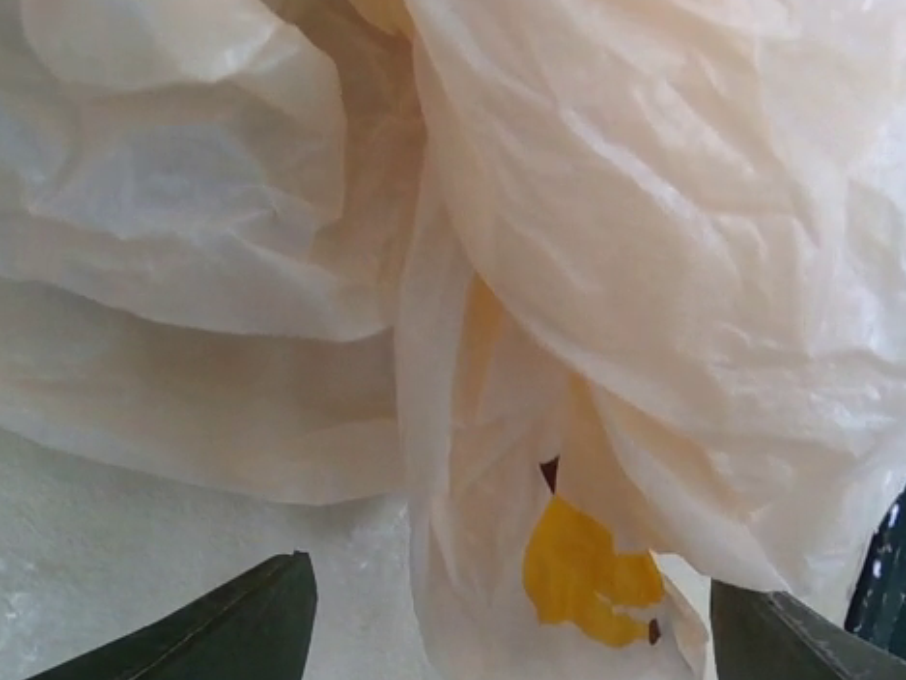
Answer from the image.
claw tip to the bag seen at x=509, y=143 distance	8.6 cm
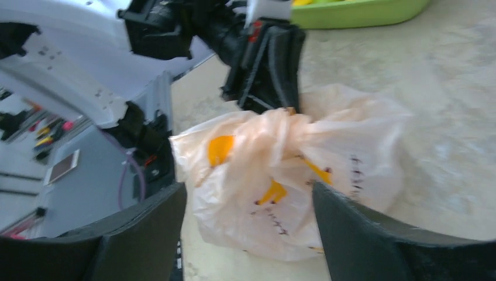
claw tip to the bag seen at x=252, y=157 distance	9.9 cm
